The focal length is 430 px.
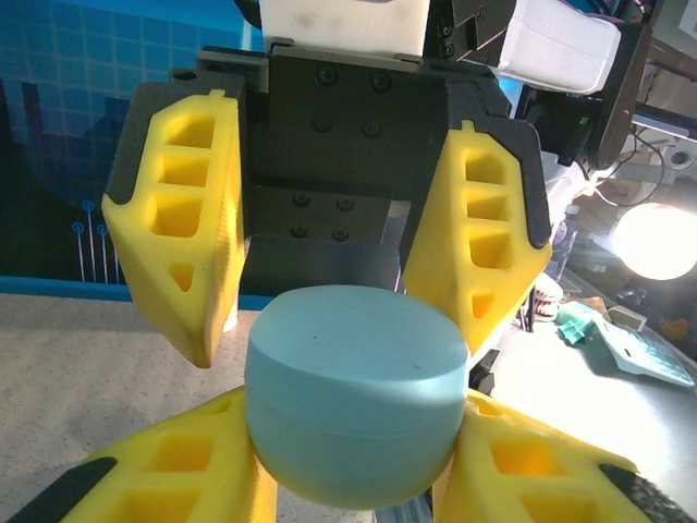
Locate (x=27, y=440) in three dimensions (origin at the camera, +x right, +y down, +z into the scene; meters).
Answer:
(-0.314, 0.176, 0.411)

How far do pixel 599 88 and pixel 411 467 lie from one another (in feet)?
1.32

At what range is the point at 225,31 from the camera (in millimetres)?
585

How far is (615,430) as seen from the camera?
21.61 inches

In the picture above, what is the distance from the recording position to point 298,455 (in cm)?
6.5

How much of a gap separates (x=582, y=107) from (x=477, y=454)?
1.346 feet

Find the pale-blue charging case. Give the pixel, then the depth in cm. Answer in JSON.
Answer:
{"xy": [351, 376], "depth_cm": 6.1}

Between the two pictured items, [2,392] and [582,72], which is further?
[2,392]

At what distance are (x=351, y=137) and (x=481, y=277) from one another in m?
0.07

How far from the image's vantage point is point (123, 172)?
9.5cm

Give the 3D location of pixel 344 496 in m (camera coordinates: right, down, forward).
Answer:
(-0.001, 0.037, 0.067)

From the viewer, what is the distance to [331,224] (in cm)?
16.0

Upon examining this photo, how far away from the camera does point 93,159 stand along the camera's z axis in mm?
634

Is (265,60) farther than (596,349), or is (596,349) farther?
(596,349)

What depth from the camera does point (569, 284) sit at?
98.2 centimetres

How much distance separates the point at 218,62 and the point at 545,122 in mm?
370

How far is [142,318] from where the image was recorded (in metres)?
0.62

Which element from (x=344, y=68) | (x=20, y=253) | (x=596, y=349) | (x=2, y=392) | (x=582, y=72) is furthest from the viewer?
(x=596, y=349)
